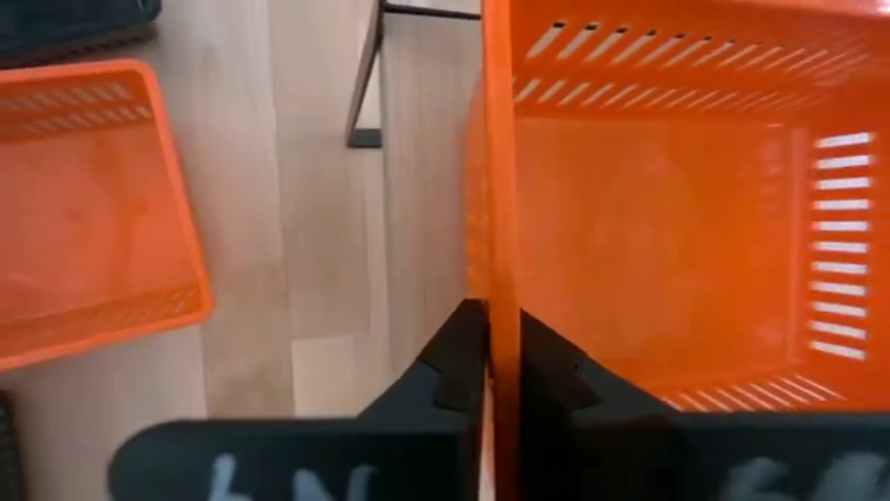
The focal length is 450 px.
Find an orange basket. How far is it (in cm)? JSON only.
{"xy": [103, 273], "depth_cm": 23.8}
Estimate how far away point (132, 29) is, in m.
0.23
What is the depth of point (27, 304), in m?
0.23
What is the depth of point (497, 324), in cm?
8.1
